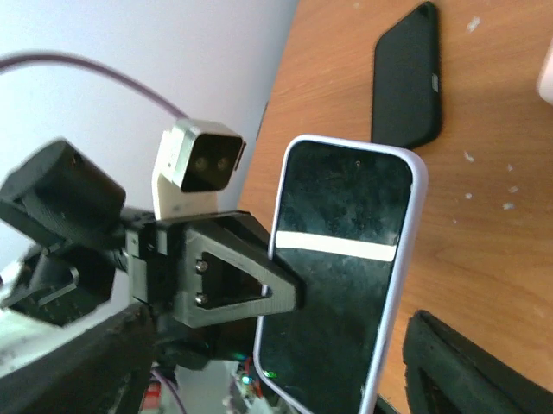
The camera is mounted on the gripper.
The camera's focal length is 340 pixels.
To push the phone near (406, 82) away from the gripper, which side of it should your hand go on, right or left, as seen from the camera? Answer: left
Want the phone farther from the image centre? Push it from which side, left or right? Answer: left
